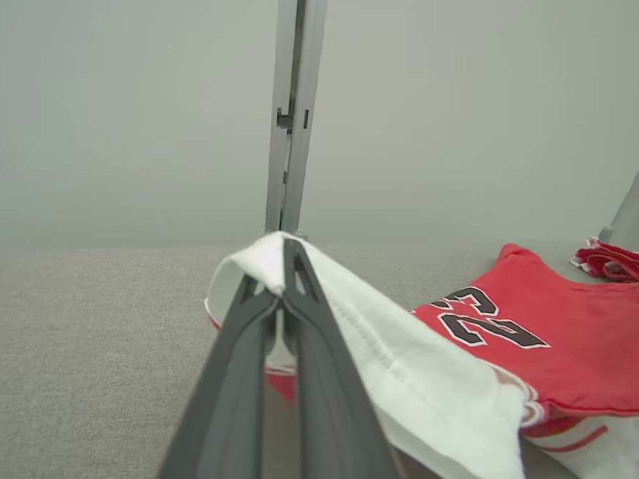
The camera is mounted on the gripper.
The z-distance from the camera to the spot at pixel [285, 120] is 66 cm.
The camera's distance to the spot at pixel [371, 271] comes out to 42 cm.
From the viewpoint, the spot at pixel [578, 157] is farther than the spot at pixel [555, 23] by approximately 20 cm.
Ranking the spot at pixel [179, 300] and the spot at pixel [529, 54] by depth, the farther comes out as the spot at pixel [529, 54].
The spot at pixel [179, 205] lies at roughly 67 cm from the camera.
